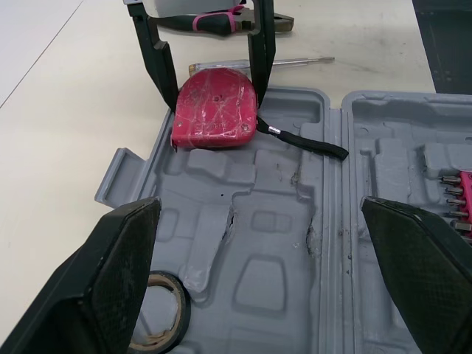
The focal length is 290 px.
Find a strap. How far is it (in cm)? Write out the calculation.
Location: (307, 144)
Opposite edges: (258, 124), (346, 157)
Size in pixels = √((346 - 258)² + (157 - 124)²) = 94 px
Real size ≈ 6.4 cm
Depth = focal length × real size / size in pixels = 290 × 6.4 / 94 = 19.7 cm
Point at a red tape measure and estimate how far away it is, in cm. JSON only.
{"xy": [214, 110], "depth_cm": 20.1}
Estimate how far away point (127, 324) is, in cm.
6.9
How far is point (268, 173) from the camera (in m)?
0.200
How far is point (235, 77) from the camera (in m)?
0.208
